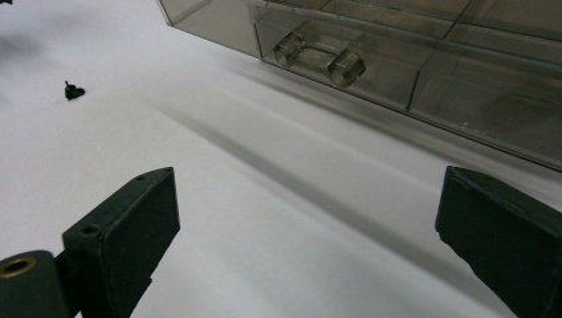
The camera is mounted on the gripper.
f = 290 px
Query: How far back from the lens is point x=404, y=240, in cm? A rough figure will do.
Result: 14
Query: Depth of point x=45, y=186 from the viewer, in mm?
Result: 191
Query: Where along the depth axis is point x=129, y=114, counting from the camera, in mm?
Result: 230
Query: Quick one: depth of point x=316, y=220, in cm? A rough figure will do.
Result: 15
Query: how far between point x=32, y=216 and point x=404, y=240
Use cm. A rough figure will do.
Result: 22
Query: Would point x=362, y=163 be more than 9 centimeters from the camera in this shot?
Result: yes
